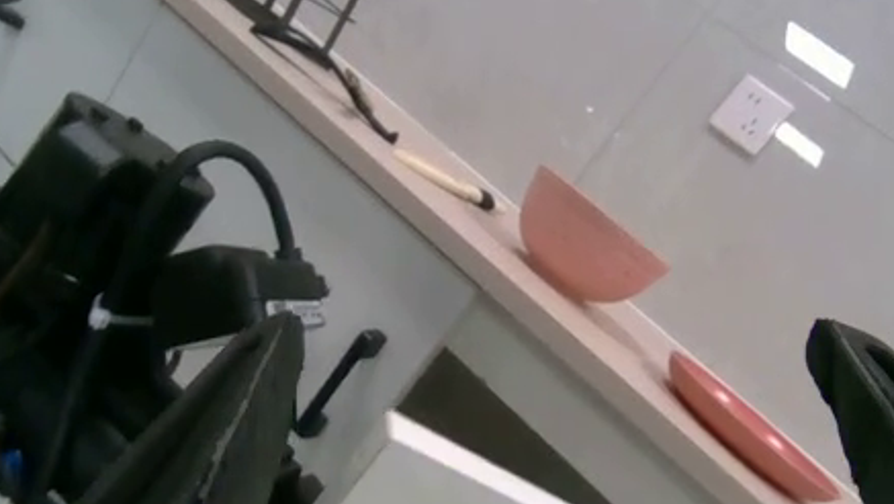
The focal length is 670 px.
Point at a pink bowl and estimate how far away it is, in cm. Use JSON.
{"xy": [588, 259], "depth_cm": 55.0}
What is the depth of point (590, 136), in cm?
104.2
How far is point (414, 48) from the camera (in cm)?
114.2
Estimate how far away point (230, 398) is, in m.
0.098
